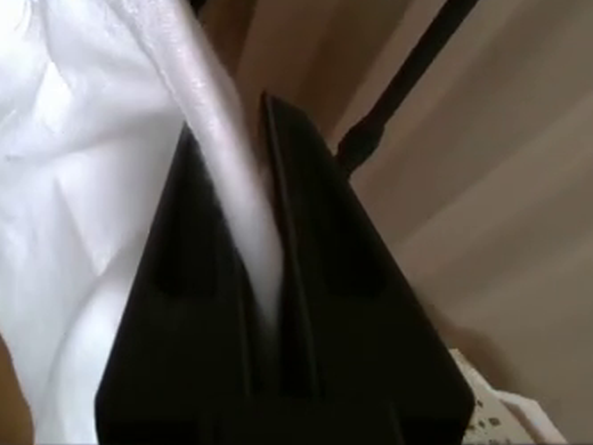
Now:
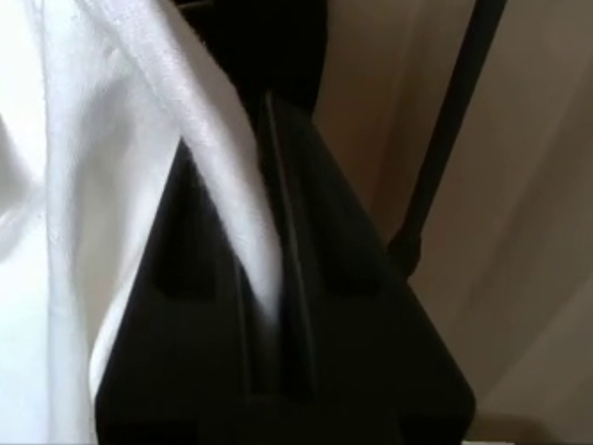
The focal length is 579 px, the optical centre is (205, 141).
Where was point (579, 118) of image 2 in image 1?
[527, 20]
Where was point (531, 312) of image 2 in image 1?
[431, 196]
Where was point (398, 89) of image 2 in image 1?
out of view
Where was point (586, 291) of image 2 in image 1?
[486, 181]
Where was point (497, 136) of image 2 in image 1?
hidden
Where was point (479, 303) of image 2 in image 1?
[384, 185]
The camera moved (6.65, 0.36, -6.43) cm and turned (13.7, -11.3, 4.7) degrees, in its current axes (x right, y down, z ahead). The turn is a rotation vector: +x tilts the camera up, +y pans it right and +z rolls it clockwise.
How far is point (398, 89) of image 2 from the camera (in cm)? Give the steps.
In image 1: out of view, so can't triangulate
Estimated depth ≈ 90.0 cm
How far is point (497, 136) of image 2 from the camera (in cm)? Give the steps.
In image 1: hidden, so can't triangulate
Estimated depth ≈ 81.1 cm
